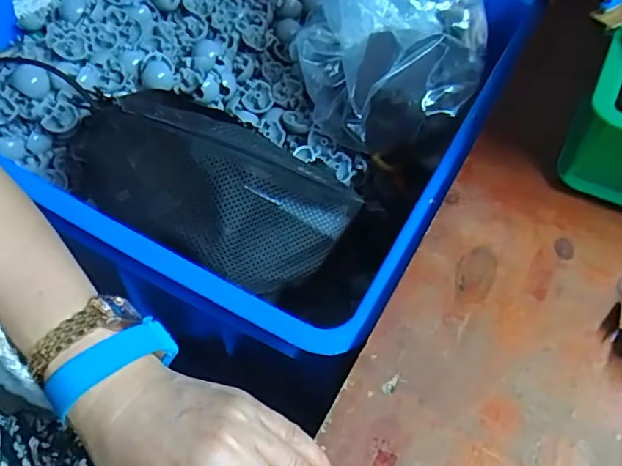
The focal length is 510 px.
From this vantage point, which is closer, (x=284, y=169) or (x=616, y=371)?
(x=616, y=371)

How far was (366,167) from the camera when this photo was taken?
60.0cm

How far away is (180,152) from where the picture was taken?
44.2 centimetres

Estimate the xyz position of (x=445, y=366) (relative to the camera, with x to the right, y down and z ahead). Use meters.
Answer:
(0.090, 0.090, 0.345)

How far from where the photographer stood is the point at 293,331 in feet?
1.198

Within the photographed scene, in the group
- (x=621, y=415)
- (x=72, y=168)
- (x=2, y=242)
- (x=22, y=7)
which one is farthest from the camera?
(x=22, y=7)

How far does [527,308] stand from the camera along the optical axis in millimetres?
371

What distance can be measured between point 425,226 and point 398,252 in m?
0.036

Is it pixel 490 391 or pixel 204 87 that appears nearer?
pixel 490 391

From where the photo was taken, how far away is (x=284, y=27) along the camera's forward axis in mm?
691

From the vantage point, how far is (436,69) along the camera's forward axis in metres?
0.533

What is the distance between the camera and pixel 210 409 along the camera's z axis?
10.28 inches

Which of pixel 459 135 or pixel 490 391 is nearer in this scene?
pixel 490 391

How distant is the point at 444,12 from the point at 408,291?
0.366 metres

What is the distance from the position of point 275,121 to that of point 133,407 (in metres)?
0.396

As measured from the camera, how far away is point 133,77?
0.600 metres

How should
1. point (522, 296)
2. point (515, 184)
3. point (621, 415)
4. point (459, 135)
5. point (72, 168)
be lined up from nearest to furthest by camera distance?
point (621, 415) → point (522, 296) → point (515, 184) → point (459, 135) → point (72, 168)

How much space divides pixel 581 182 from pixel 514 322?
0.484 feet

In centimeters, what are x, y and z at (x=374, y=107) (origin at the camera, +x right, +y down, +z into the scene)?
(6.5, -12.8, 52.4)

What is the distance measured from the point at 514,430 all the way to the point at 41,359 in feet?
0.929

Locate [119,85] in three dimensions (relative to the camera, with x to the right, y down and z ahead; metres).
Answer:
(-0.220, -0.170, 0.591)

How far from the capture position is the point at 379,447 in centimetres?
31.3
